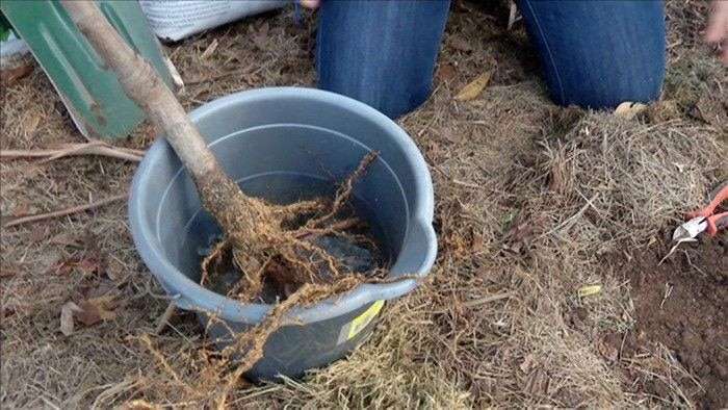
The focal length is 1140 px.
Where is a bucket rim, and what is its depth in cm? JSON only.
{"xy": [297, 313], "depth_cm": 109.8}
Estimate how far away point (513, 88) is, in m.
1.604
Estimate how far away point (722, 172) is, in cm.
150.3
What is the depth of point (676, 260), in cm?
143.8
